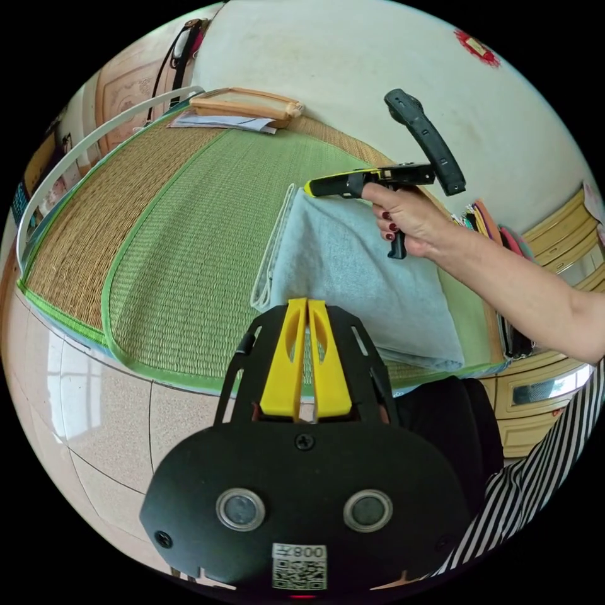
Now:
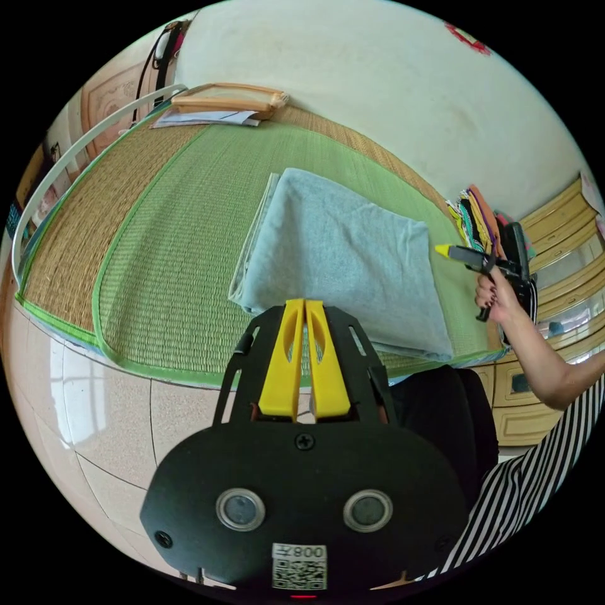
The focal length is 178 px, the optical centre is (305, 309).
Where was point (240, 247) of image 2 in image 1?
[261, 253]
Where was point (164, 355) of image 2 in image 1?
[180, 359]
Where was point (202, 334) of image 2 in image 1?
[222, 340]
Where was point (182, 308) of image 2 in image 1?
[201, 311]
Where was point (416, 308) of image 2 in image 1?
[427, 320]
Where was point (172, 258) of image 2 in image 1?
[191, 259]
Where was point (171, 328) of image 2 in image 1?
[188, 332]
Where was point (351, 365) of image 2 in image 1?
moved
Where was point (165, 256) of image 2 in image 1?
[184, 257]
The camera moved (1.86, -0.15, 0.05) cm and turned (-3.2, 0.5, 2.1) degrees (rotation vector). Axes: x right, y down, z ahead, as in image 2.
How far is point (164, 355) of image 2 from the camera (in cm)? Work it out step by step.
Same point in image 1: (180, 359)
Lens distortion: too large to triangulate
Depth: about 11.7 cm
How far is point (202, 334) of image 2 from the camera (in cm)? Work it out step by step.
Same point in image 1: (222, 340)
Lens distortion: too large to triangulate
Depth: about 13.5 cm
